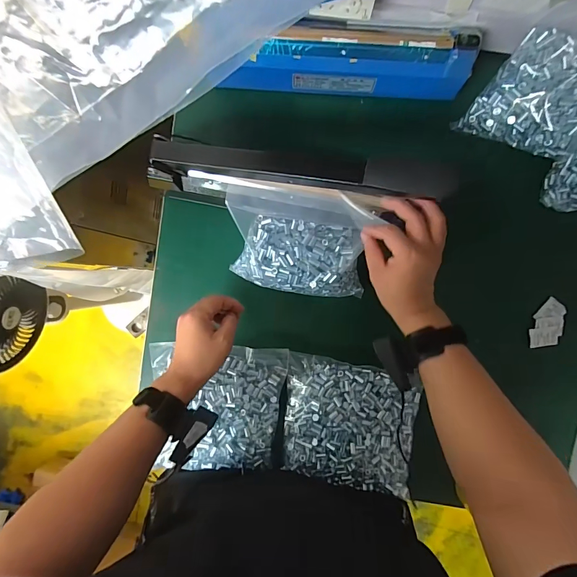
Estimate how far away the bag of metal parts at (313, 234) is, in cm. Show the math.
Edge pixels: (234, 222), (383, 222)
Real size: about 22.7 cm
Size in the image = 383 - 234 = 149 px
Focal length: about 360 px
Depth = focal length * real size / size in the image = 360 * 22.7 / 149 = 54.8 cm
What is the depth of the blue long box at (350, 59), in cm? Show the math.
Edge pixels: (218, 86), (481, 37)
Real size: about 40.2 cm
Size in the image = sqrt((481 - 218)^2 + (86 - 37)^2) = 268 px
Depth = focal length * real size / size in the image = 360 * 40.2 / 268 = 54.0 cm
